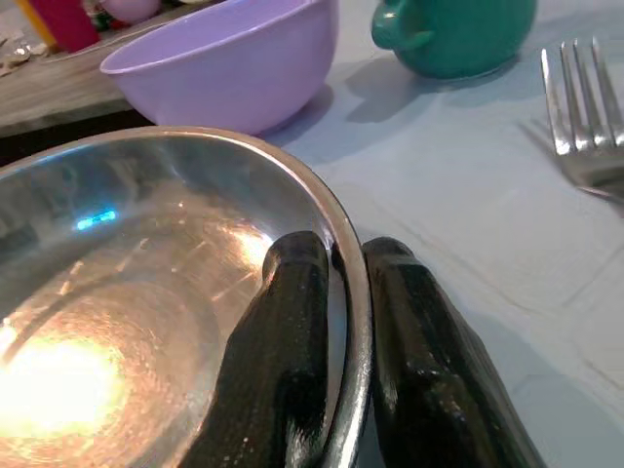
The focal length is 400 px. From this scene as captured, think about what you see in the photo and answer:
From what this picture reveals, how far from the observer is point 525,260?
0.372ft

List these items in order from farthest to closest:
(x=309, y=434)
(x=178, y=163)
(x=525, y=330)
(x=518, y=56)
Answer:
(x=518, y=56), (x=178, y=163), (x=525, y=330), (x=309, y=434)

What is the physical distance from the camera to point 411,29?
185 millimetres

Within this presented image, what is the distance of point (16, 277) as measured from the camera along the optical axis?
0.520 feet

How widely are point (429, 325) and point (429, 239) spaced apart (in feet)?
0.218

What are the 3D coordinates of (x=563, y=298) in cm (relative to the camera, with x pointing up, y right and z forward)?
(-1.8, 6.4, 10.2)

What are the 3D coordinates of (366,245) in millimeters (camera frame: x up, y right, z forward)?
(-4, 14, 103)

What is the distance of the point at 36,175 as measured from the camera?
15.9 cm

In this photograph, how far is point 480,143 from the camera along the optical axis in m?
0.161

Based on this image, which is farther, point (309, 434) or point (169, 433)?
point (169, 433)

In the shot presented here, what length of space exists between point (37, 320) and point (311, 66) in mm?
169

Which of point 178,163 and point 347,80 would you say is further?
point 347,80

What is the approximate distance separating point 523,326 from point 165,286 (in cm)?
11.7

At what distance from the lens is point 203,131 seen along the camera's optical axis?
14.7 centimetres

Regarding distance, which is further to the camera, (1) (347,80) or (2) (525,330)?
(1) (347,80)

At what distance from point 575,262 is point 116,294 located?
0.502 ft

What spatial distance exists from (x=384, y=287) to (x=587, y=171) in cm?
9.6

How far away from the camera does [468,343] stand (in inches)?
2.55

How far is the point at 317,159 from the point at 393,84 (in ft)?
0.282

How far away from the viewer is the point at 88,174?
0.162 m

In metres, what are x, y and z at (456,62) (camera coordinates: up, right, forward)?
(0.086, 0.073, 0.202)

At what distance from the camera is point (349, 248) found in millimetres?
96

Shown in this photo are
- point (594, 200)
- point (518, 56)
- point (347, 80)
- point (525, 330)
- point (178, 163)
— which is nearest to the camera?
point (525, 330)
